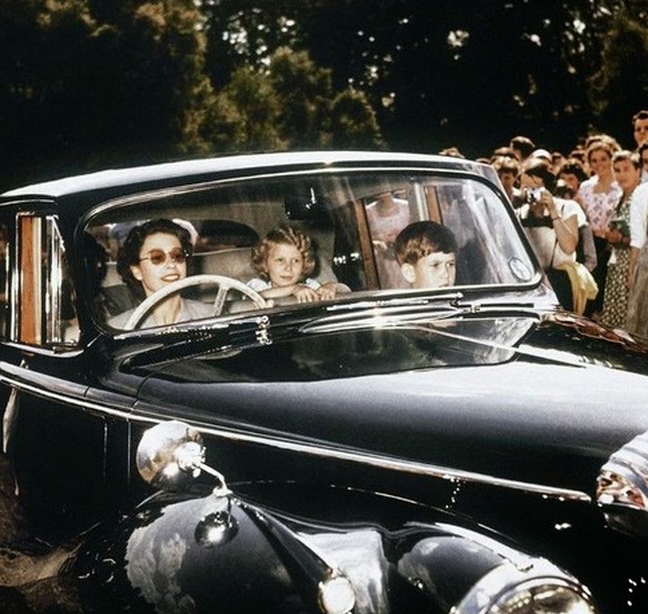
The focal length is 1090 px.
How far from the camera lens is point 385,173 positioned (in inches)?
156

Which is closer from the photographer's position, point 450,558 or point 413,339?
point 450,558

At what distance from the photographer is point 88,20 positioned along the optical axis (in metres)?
36.0

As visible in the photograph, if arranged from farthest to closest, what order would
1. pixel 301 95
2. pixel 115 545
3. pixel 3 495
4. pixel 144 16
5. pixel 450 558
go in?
1. pixel 301 95
2. pixel 144 16
3. pixel 3 495
4. pixel 115 545
5. pixel 450 558

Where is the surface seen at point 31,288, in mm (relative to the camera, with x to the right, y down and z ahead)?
(-1016, -65, 3800)

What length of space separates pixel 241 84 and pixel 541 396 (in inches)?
1656

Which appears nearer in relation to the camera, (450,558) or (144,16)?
(450,558)

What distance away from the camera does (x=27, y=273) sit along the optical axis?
3.84 metres

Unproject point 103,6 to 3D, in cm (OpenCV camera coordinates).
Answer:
(-777, -1059, 3826)

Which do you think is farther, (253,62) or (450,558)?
(253,62)

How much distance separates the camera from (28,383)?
3652mm

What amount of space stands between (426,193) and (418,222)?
8.2 inches

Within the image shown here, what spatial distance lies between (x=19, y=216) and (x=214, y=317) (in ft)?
3.16

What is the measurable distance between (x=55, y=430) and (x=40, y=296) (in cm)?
50

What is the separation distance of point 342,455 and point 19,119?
33.9 m

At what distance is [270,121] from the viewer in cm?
4277

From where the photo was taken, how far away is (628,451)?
7.81 feet

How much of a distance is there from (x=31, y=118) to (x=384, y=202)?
3253 centimetres

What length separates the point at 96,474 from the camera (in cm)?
322

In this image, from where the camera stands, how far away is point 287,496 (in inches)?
105

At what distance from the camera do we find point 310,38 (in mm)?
49396

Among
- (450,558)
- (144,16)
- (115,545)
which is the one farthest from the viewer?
(144,16)

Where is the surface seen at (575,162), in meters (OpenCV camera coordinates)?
(2.38, -1.37, 10.28)
